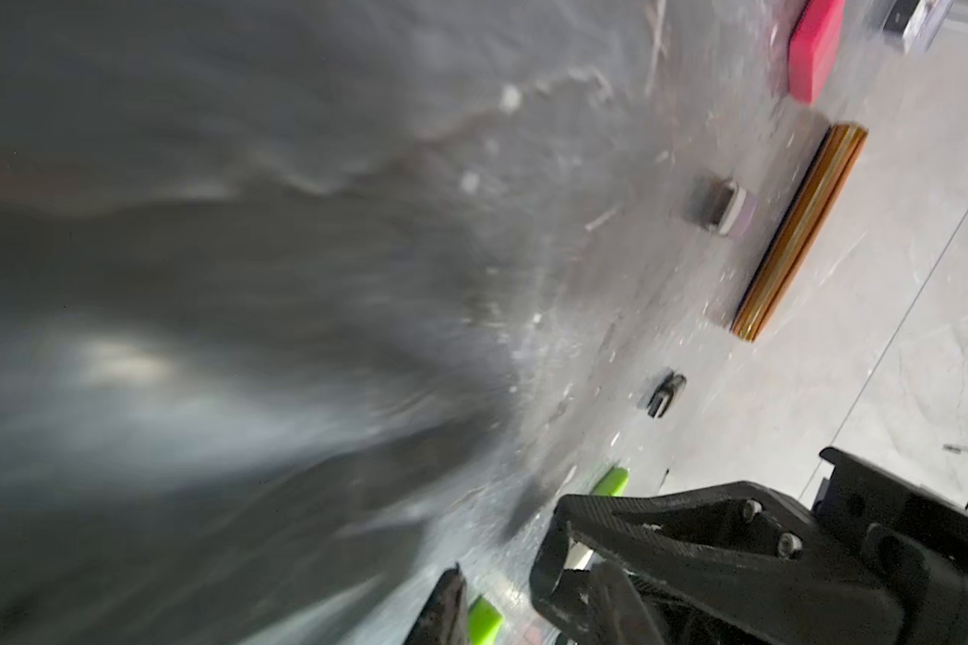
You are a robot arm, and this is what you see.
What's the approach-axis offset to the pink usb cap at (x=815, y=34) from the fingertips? That'd be 10.5 centimeters.
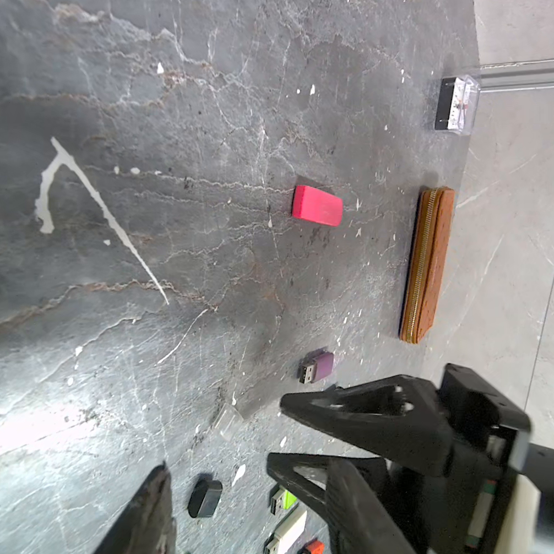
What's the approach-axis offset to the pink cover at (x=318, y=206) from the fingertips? That'd be 15.7 centimeters.
